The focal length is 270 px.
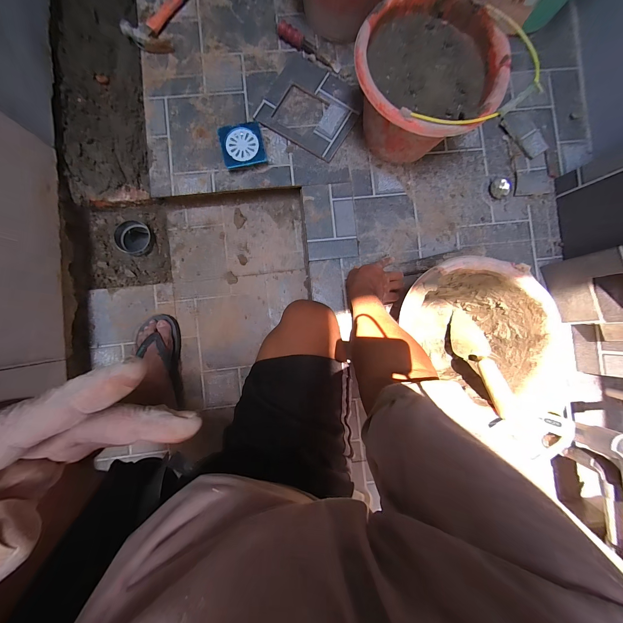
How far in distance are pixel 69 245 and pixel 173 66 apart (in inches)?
20.93

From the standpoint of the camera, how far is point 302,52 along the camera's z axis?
0.692 metres

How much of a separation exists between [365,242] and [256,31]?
624mm

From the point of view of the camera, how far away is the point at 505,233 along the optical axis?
69.2cm

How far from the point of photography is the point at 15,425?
107 millimetres

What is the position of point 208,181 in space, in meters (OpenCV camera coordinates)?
(-0.259, -0.328, 0.672)

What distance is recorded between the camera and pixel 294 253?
0.751 meters

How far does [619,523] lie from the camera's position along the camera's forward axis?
1.706ft

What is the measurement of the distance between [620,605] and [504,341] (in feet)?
1.762

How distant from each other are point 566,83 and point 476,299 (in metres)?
0.677

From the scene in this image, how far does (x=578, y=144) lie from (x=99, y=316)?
4.499ft

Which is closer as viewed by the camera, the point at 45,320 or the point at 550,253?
the point at 45,320

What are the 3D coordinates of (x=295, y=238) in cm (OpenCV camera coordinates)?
(-4.4, -20.6, 75.5)

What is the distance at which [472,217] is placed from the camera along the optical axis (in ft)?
2.259

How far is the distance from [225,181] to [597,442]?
99.2 cm

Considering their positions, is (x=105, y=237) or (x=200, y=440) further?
(x=105, y=237)

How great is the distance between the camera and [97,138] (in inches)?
27.16

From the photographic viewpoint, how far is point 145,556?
26.3 cm

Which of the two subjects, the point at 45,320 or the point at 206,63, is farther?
the point at 206,63

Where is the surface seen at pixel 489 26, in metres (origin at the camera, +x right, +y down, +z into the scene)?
(0.349, -0.560, 0.525)

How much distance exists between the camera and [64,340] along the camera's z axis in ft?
2.070
